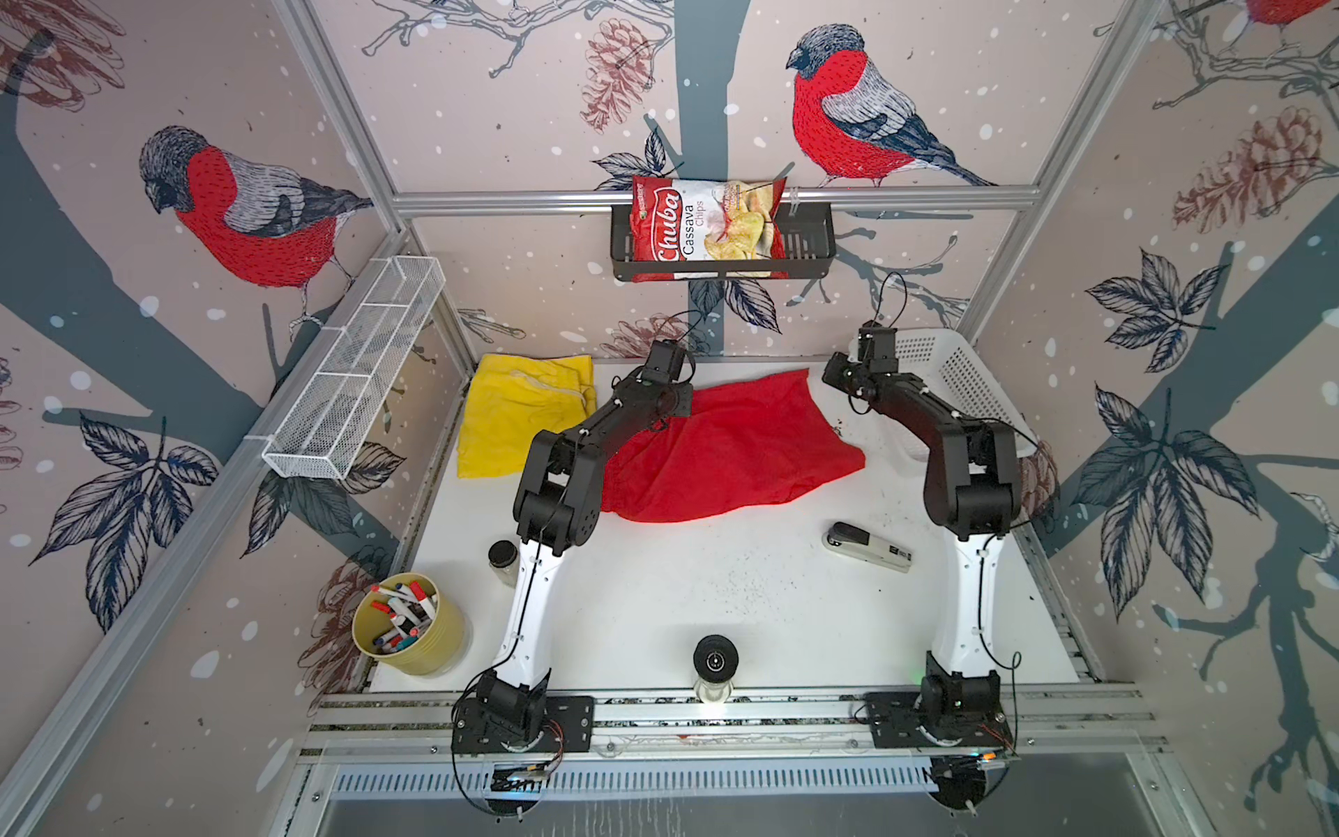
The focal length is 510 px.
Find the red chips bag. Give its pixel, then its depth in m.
(671, 218), 0.903 m
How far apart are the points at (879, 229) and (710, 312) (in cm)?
40.3
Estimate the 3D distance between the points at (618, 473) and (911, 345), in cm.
73.1
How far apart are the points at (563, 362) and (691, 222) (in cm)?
48.8
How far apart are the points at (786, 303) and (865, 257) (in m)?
0.197
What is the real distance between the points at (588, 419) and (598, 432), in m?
0.037
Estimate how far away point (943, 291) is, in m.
1.156
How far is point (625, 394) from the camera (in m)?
0.776
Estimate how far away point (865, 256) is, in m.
1.092
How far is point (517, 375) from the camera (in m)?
1.146
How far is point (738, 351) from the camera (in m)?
1.277
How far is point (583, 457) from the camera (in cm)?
61.6
